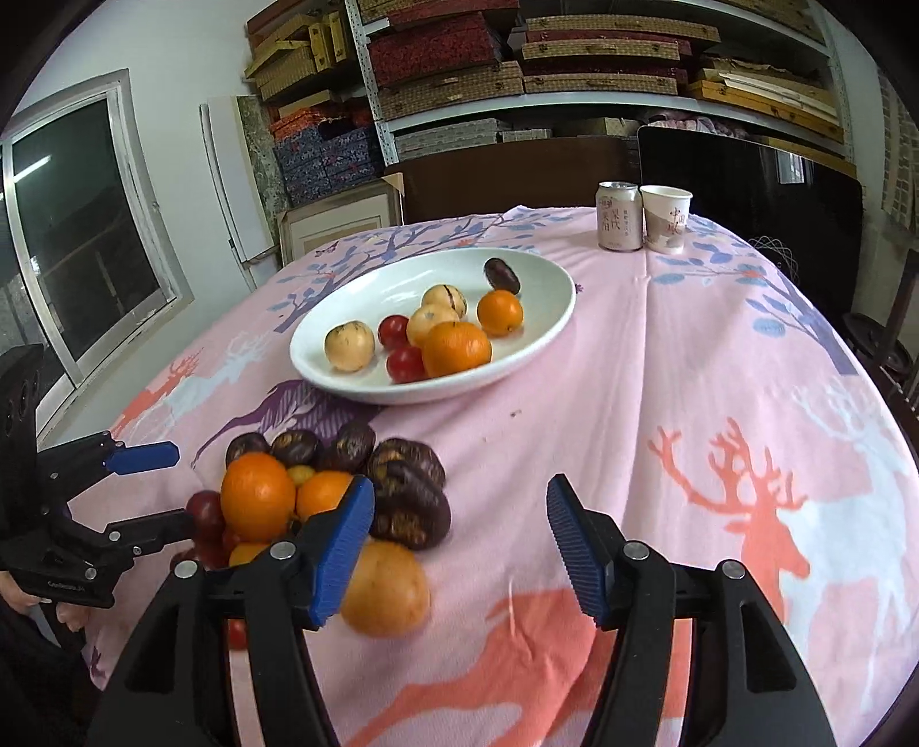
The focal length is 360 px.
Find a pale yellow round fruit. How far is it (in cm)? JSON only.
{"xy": [387, 597], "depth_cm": 12.1}
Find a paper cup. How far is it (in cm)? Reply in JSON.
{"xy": [665, 203], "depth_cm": 33.9}
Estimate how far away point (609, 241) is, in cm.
41.4
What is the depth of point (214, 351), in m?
0.405
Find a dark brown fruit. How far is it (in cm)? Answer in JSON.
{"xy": [499, 276], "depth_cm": 30.9}
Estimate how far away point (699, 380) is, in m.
0.200
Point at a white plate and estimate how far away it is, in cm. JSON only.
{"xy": [394, 289], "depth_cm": 38.7}
